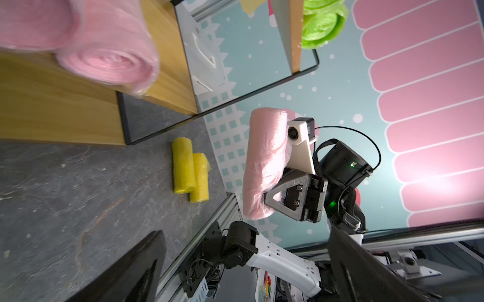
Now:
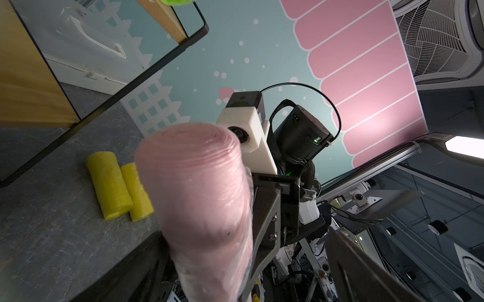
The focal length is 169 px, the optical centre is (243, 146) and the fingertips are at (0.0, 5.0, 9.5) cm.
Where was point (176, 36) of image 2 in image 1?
[294, 68]
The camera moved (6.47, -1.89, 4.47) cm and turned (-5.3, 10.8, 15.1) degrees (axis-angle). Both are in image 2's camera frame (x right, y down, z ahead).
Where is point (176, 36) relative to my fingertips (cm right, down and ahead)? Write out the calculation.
Match in image 1: (294, 68)
Lens distortion: small
With the camera's turn undone = (294, 68) rotated by (5.3, -10.8, -15.1) degrees = (238, 44)
Parallax in x = 238 - 176 = 62 px
Pixels from centre = 238 - 243 = -5 px
Depth = (focal length * move right - pixels from centre * move ahead) / parallax = (169 * 6.47 - (-5) * 4.47) / 62 = (1093.43 - (-22.35)) / 62 = 1115.78 / 62 = 18.0 cm
Right of the camera: about -7.2 cm
Down from the camera: about -11.1 cm
From the fingertips = (right, down, depth) - fingertips = (-7.2, -11.1, 18.0) - (0.0, 5.0, 9.5) = (-7.2, -16.1, 8.5) cm
Is that point where the fingertips would close? no
